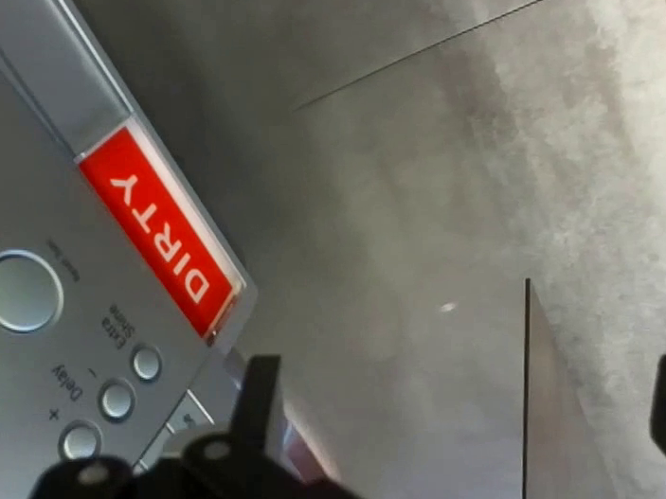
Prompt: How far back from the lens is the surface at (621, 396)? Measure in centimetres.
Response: 102.7 centimeters

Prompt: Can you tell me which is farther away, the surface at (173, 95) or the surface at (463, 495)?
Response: the surface at (463, 495)

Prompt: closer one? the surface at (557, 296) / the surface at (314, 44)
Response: the surface at (314, 44)

